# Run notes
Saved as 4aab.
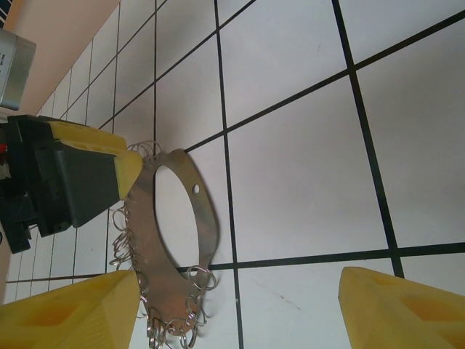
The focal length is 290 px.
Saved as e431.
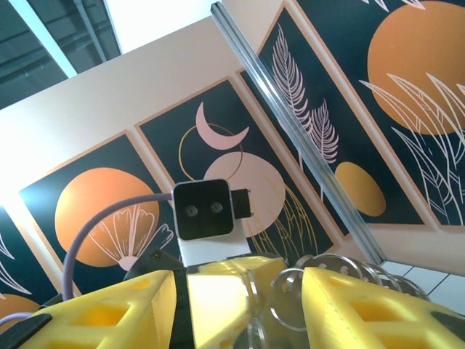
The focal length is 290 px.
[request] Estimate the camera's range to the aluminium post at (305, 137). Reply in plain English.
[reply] In this image, the depth of the aluminium post at (305, 137) is roughly 88.2 cm.
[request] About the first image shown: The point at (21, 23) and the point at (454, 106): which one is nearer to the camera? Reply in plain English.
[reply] Between the point at (21, 23) and the point at (454, 106), the one more in the foreground is the point at (454, 106).
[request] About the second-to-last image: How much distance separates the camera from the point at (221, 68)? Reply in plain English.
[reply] The point at (221, 68) has a depth from the camera of 24.1 cm.
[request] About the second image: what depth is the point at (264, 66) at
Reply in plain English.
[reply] The distance between the lens and the point at (264, 66) is 87.6 cm.
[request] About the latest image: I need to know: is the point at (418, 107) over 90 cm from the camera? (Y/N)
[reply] N
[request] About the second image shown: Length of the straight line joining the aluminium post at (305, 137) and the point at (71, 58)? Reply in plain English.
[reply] Measured point to point, the aluminium post at (305, 137) and the point at (71, 58) are 245.5 cm apart.
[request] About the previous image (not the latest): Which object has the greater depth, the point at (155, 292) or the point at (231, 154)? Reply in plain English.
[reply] Of the pair the point at (155, 292) and the point at (231, 154), the one farther out is the point at (155, 292).
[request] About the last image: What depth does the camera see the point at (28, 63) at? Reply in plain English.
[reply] In camera coordinates, the point at (28, 63) has a depth of 236.6 cm.
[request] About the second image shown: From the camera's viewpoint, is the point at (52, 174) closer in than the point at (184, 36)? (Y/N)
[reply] Y
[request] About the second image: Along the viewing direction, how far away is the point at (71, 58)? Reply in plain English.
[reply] The z-distance from the camera to the point at (71, 58) is 248.1 cm.
